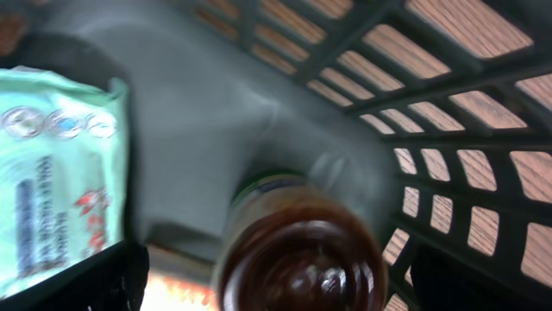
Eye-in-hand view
Pick the farther one: the surface at (486, 37) or the surface at (400, 66).
The surface at (400, 66) is the more distant one.
What's the camera depth reading for the surface at (210, 227)?
Maybe 7.0in.
From the camera, how far is the surface at (203, 112)?
6.7in or so.
How far back from the lens is the surface at (103, 20)?
6.0in.
In this picture, how far from the camera is the surface at (178, 30)?
6.2in, roughly.
the camera and the surface at (274, 161) more than 10in apart?
No
What's the straight distance from the surface at (203, 112) over to the surface at (274, 161)?
Roughly 2.1in in a straight line.
